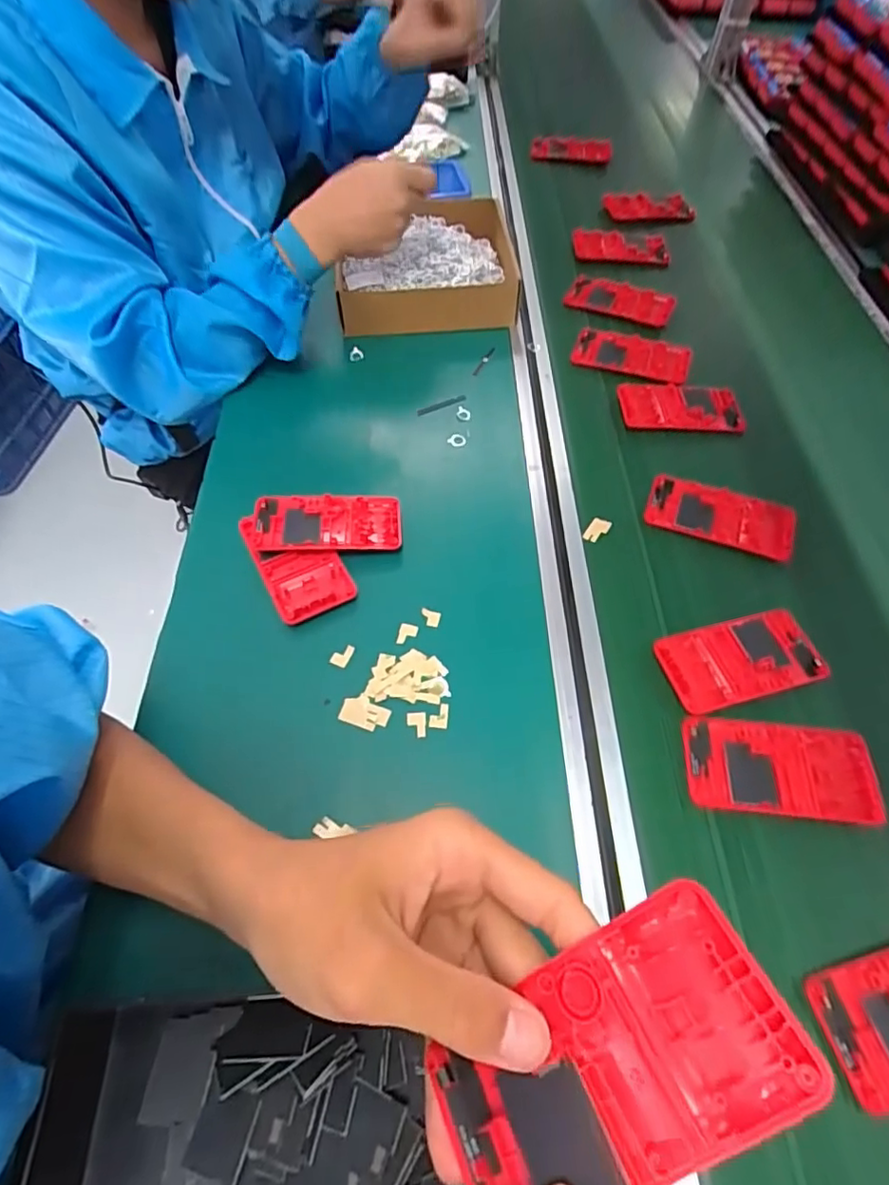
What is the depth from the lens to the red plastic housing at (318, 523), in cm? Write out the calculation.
Edges: (253, 523), (401, 523)
True size across the view ≈ 12.5 cm
Size in pixels = 401 − 253 = 148 px
Focal length ≈ 590 px
Depth = focal length × true size ÷ size in pixels = 590 × 12.5 ÷ 148 = 49.8 cm
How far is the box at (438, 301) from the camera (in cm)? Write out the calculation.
Edges: (334, 268), (518, 267)
True size across the view ≈ 21.4 cm
Size in pixels = √((518 − 334)² + (268 − 267)²) = 184 px
Depth = focal length × true size ÷ size in pixels = 590 × 21.4 ÷ 184 = 68.6 cm
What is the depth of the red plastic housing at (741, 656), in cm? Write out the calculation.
Edges: (668, 680), (810, 639)
True size across the view ≈ 11.0 cm
Size in pixels = √((810 − 668)² + (680 − 639)²) = 148 px
Depth = focal length × true size ÷ size in pixels = 590 × 11.0 ÷ 148 = 43.9 cm
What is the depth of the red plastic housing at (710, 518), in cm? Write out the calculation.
Edges: (647, 496), (795, 540)
True size across the view ≈ 13.6 cm
Size in pixels = √((795 − 647)² + (540 − 496)²) = 154 px
Depth = focal length × true size ÷ size in pixels = 590 × 13.6 ÷ 154 = 52.1 cm
